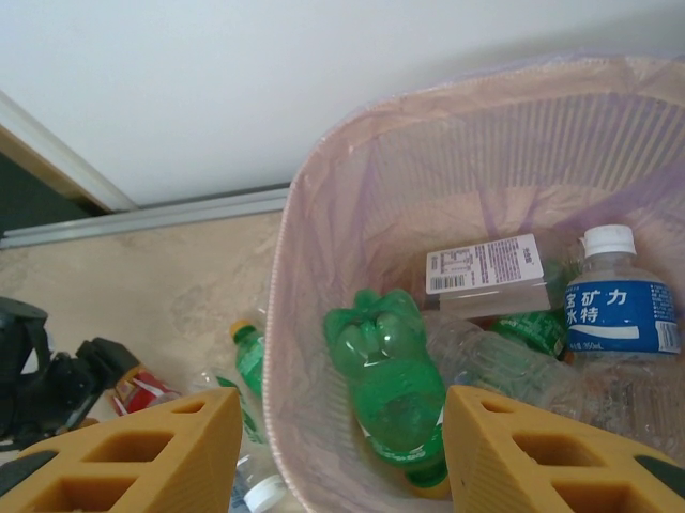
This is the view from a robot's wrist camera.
So how far away from us is the surface at 569,435 in this picture? Reply in plain English.
Answer:
Its depth is about 7.0cm.
What's the length of the vector from the white sticker @ 487,273 to the surface at 471,297? Reply in plain English.
Answer:
It's about 2.4cm.
Find the distance between the green bottle @ 391,390 and the surface at 369,283. Reply in plain English.
Answer:
Roughly 10.2cm in a straight line.
What's the depth to the green bottle @ 391,390? Reply in plain English.
Answer:
It's about 25.2cm away.
the white sticker @ 487,273 or the surface at 288,493 nearer to camera
Reply in plain English.
Answer:
The white sticker @ 487,273, I think.
Camera-to-surface at 369,283 range? Reply in plain English.
Answer:
Roughly 33.5cm from the viewpoint.
